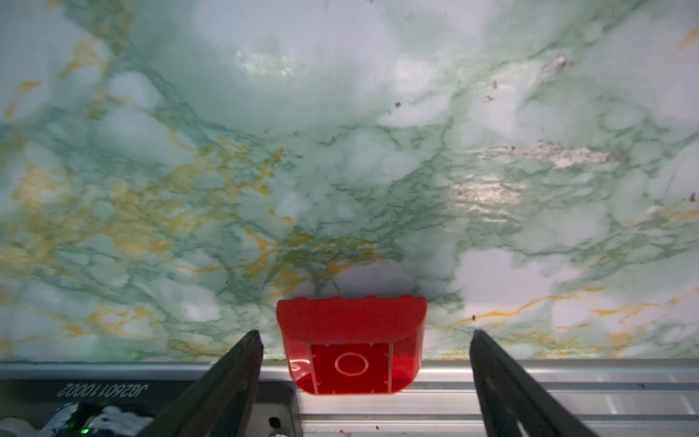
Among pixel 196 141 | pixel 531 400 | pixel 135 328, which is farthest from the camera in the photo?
pixel 135 328

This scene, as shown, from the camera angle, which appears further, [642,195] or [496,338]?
[496,338]

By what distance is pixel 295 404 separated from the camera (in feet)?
0.47

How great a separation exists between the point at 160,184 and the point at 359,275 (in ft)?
0.28

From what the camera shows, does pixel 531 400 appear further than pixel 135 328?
No

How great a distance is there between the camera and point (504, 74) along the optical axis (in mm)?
76

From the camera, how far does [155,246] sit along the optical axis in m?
0.10

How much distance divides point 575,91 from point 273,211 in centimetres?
11.0

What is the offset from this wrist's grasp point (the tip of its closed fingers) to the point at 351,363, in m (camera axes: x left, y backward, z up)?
(0.004, -0.004, -0.009)

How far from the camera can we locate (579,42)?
0.07m

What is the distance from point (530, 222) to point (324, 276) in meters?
0.09

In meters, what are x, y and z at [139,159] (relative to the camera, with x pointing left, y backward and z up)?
(0.080, -0.087, 0.015)

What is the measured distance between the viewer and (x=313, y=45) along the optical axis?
0.07 metres

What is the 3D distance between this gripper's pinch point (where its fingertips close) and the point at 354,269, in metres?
0.03

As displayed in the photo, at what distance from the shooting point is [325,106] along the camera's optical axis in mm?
80

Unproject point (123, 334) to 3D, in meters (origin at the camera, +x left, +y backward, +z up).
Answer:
(0.120, -0.122, -0.061)

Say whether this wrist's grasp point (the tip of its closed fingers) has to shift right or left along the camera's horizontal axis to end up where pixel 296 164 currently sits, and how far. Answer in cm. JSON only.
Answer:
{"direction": "left", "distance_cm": 2.3}

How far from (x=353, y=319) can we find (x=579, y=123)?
0.10 meters

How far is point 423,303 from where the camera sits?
0.10m

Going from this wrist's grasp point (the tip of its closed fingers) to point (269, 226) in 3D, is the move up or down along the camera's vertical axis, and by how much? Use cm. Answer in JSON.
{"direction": "up", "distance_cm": 4.2}

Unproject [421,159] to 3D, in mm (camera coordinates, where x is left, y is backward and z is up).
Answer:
(-21, -87, 15)

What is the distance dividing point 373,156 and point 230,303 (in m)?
0.09

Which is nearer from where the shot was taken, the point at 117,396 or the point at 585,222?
the point at 585,222

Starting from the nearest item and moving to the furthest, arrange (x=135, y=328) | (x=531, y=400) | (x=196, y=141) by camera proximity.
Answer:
(x=531, y=400)
(x=196, y=141)
(x=135, y=328)

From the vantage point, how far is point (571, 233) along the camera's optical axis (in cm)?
9.9

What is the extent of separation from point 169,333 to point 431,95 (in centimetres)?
15.7

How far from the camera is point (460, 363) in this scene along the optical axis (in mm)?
131
